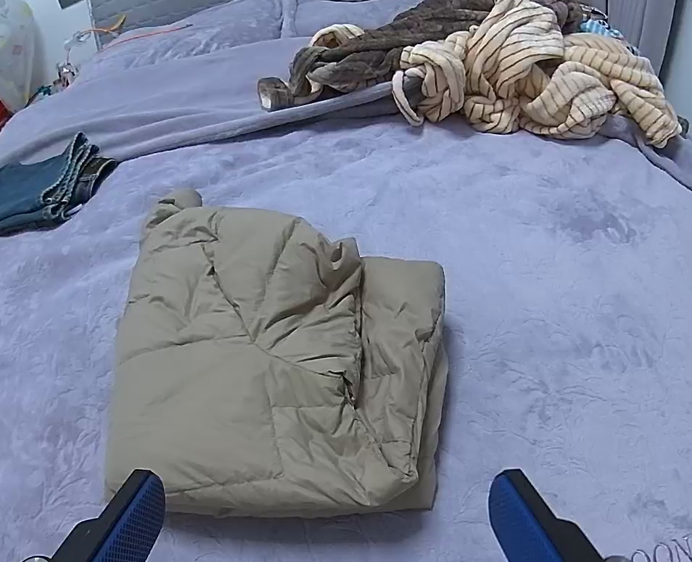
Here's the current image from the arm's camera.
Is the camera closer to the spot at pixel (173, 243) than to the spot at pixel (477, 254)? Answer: Yes
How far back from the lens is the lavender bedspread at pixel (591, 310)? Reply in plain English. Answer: 463 mm or so.
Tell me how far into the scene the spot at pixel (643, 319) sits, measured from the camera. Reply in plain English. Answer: Around 449 mm.
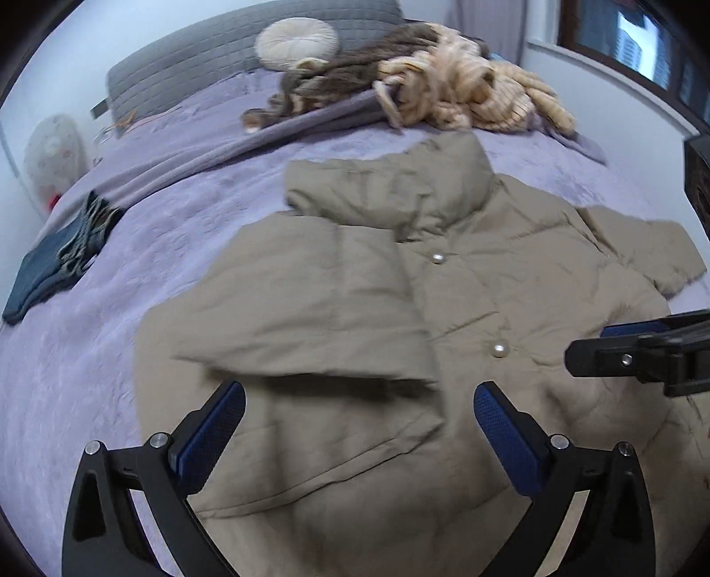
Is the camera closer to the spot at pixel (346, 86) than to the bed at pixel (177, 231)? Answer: No
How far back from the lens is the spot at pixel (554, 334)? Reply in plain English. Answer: 182 mm or so.
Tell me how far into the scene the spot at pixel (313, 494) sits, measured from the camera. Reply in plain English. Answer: Around 134 mm.
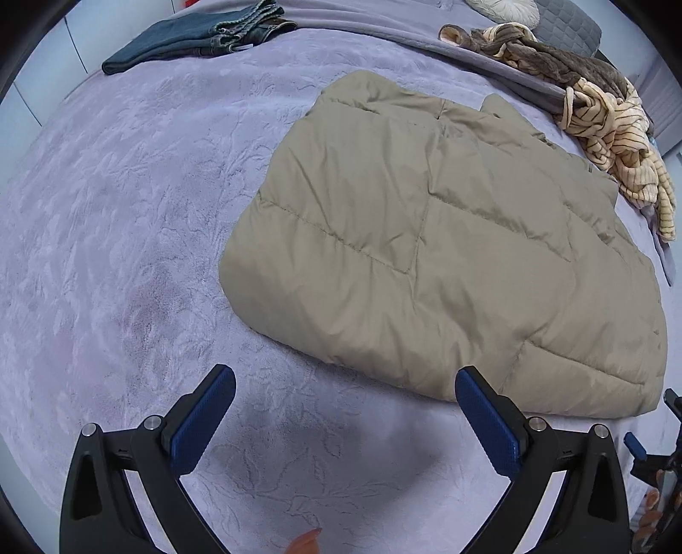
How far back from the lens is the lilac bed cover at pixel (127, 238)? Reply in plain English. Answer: 170 mm or so.
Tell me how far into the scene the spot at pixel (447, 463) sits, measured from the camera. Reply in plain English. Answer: Around 159 mm.
